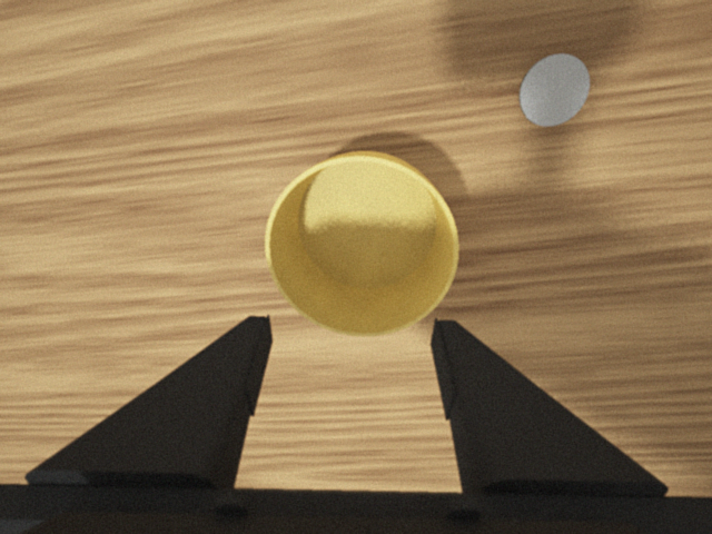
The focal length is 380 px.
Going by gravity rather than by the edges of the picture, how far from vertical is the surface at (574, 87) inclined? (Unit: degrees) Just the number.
90

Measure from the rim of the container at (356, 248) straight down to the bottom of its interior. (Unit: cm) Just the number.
3.0

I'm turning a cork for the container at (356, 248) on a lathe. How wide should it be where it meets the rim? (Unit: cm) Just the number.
5.9

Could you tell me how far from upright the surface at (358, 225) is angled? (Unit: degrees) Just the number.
90

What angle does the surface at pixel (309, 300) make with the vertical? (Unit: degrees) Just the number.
3

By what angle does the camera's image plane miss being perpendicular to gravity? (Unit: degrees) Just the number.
25

